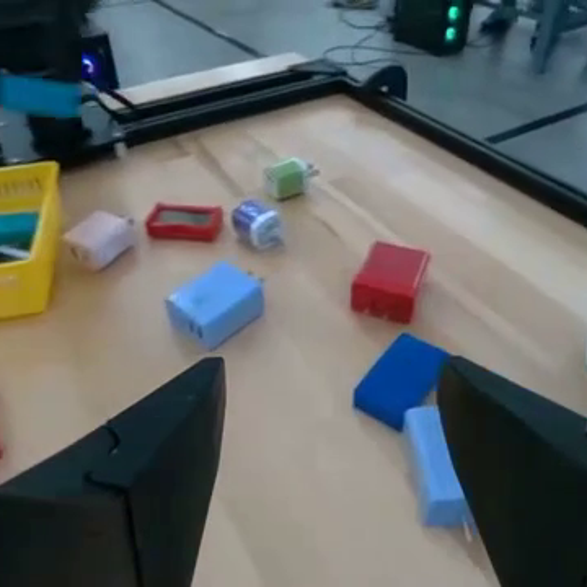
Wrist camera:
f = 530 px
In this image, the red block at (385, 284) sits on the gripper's right.
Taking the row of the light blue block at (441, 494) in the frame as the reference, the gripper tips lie above it.
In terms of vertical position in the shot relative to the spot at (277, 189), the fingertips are further down.
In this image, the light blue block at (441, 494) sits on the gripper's right.
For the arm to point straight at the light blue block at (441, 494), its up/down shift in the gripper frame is 13 cm down.
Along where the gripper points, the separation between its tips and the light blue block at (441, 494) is 11 cm.
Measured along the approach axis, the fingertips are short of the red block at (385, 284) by 26 cm.
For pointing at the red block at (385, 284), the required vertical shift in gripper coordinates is down.
